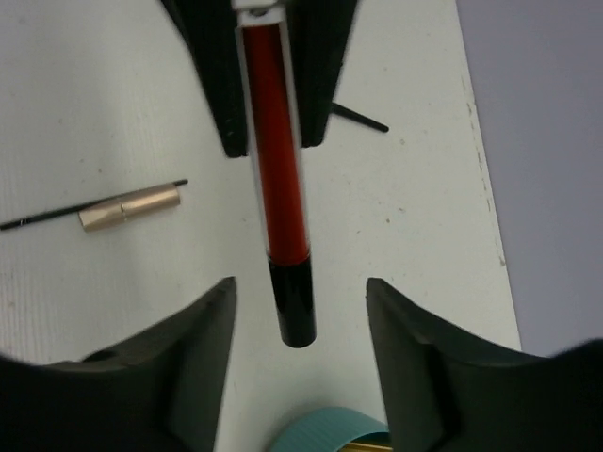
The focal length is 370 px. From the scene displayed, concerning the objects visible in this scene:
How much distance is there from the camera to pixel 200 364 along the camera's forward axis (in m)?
0.094

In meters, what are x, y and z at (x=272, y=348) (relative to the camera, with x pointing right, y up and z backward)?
(-0.033, -0.120, -0.368)

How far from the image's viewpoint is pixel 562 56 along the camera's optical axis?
449 millimetres

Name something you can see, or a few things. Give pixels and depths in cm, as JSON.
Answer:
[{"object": "brush", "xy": [359, 119], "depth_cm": 44.2}, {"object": "tube", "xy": [132, 207], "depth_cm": 30.9}]

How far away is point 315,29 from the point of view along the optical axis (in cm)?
7.2

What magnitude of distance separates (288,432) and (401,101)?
40.9 centimetres

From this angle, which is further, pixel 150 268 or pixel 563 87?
pixel 563 87

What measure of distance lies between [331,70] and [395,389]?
0.283ft

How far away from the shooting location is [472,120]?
1.786 feet

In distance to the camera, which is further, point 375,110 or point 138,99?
point 375,110

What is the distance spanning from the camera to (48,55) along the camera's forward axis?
1.009 ft

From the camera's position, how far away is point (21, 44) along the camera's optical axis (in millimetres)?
300

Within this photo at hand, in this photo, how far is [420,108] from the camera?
1.639ft

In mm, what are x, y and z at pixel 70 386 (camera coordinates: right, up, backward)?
(-28, -19, -44)

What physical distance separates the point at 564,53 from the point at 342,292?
398mm

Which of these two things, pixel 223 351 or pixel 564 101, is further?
pixel 564 101

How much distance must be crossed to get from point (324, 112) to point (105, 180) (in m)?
0.288

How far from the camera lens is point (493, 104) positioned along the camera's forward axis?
0.531 m
